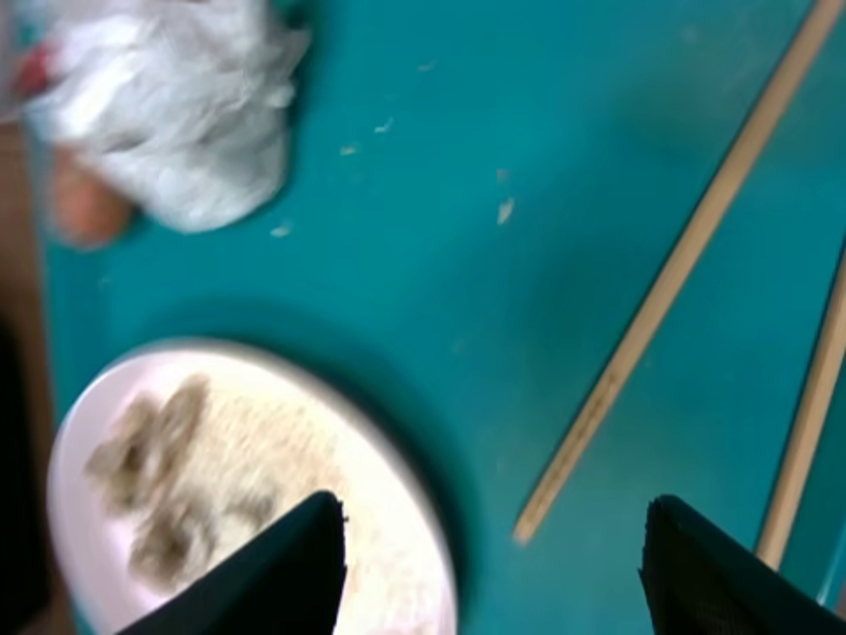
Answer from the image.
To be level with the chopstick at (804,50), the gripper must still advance 9.8 cm.
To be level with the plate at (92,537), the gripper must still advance 12.0 cm.
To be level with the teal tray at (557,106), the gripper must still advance 11.2 cm.
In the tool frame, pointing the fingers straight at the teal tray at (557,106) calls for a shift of 1.9 cm to the right and 5.7 cm up.
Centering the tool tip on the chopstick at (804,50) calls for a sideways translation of 8.4 cm to the right.
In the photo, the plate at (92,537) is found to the left of the gripper.
